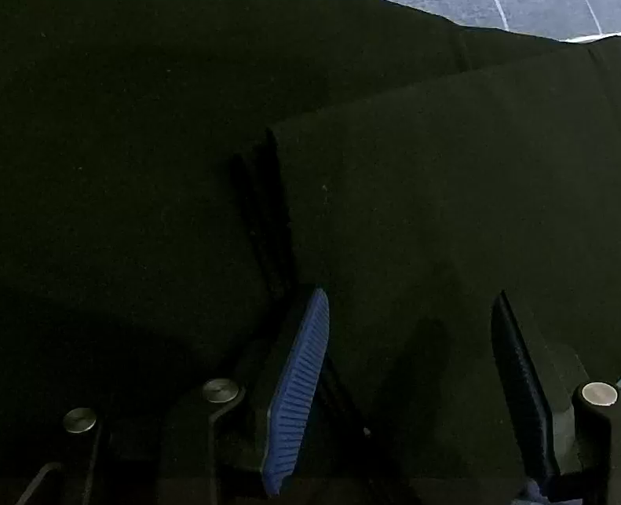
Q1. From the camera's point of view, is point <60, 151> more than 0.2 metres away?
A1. No.

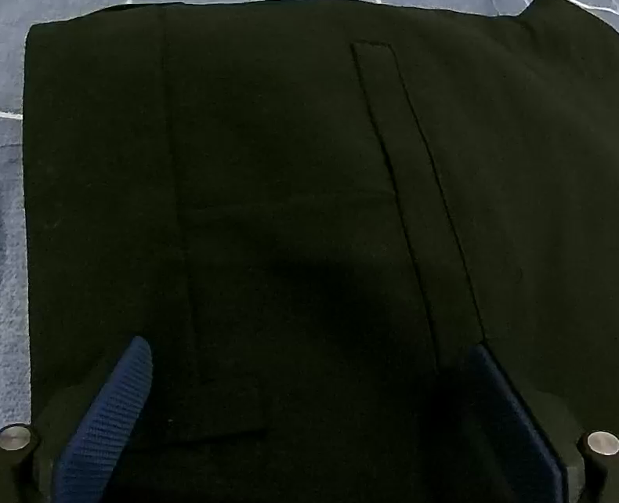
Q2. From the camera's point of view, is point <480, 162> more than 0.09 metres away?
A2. Yes.

